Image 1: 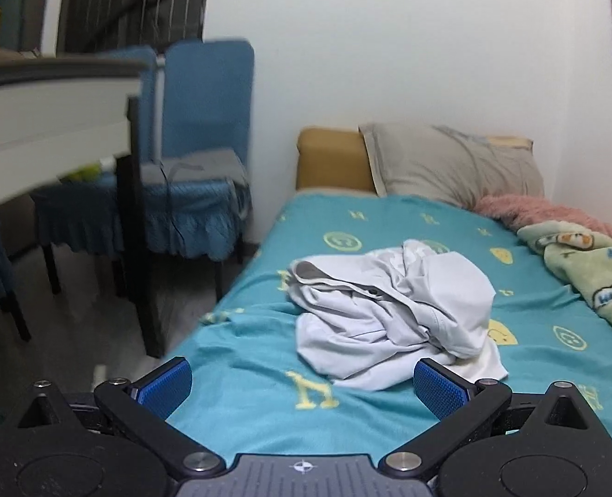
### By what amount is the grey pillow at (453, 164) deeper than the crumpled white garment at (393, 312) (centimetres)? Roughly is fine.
Around 66 cm deeper.

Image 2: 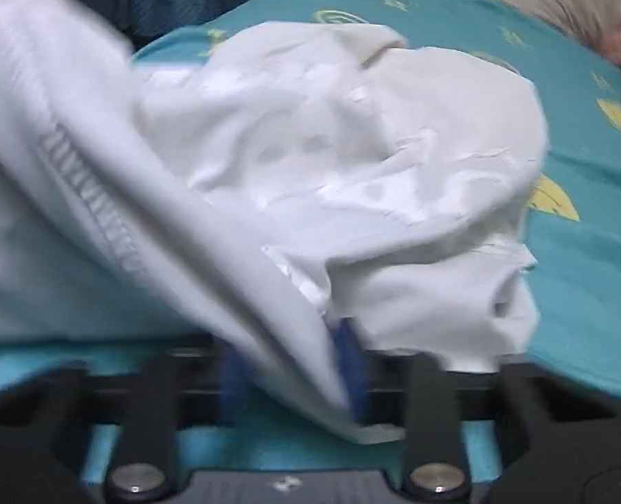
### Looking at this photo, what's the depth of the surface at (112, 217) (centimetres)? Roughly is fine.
The depth is 11 cm.

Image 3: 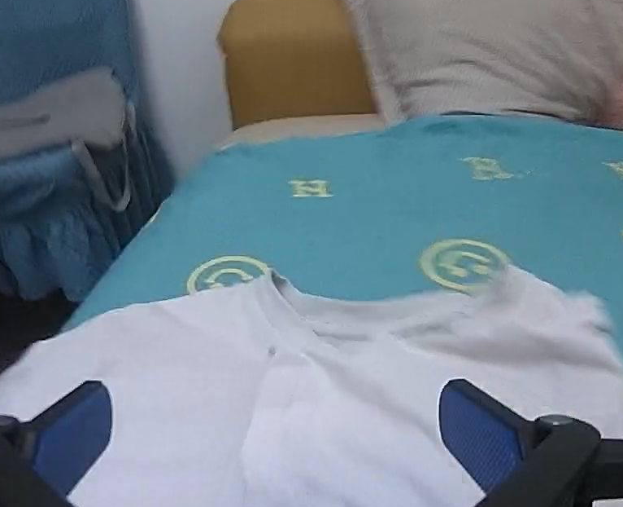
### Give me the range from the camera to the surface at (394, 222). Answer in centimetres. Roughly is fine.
Maybe 58 cm.

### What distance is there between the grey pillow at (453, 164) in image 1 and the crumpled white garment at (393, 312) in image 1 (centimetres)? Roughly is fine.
It comes to 84 cm.

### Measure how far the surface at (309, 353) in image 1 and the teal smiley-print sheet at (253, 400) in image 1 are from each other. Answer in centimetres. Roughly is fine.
Roughly 8 cm.

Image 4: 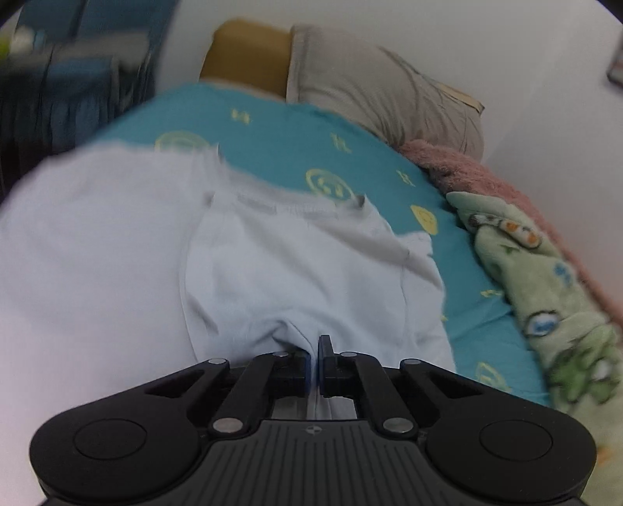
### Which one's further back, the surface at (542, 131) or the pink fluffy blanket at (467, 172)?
Looks like the surface at (542, 131).

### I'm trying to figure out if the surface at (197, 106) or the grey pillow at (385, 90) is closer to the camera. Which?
That's the surface at (197, 106).

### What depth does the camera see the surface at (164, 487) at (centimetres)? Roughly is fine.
About 4 cm from the camera.

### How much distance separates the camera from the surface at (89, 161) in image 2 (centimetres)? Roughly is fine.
11 cm.

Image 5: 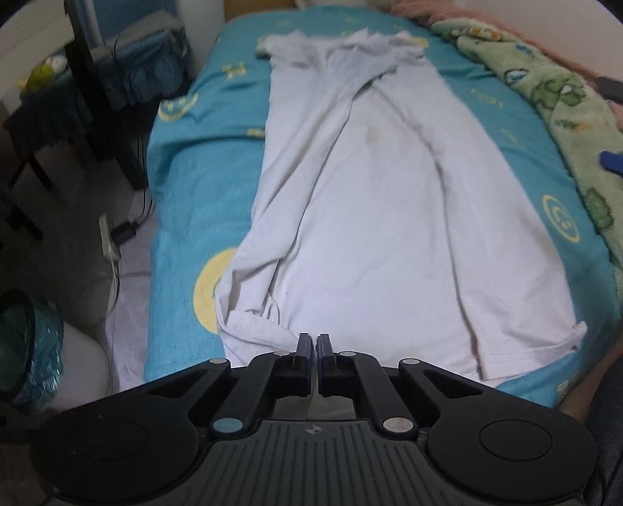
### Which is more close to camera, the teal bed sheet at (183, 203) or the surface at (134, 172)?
The teal bed sheet at (183, 203), by the look of it.

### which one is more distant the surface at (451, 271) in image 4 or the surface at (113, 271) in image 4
The more distant is the surface at (451, 271) in image 4.

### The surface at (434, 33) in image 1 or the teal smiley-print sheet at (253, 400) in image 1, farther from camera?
The surface at (434, 33) in image 1.

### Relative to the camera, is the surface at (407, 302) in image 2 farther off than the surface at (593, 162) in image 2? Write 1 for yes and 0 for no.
0

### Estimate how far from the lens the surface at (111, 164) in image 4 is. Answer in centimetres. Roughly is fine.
The surface at (111, 164) in image 4 sits about 19 cm away.

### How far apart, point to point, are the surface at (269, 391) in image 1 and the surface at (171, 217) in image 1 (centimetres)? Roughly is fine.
About 76 cm.

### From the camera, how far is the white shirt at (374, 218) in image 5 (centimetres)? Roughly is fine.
I'd estimate 25 cm.

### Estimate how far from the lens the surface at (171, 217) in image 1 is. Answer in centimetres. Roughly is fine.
Approximately 95 cm.

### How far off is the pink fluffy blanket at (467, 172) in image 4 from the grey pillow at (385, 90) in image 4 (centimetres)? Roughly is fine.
Roughly 29 cm.

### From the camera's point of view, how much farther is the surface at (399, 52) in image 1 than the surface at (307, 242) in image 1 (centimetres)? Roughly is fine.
It's 43 cm farther away.

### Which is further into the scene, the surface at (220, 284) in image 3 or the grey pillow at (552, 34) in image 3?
That would be the grey pillow at (552, 34) in image 3.

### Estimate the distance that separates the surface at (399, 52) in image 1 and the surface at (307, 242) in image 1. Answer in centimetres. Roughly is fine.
My estimate is 90 cm.

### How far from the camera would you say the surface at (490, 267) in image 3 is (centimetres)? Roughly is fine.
It's about 49 cm away.

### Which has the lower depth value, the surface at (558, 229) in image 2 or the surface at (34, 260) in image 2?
The surface at (34, 260) in image 2 is the nearer one.

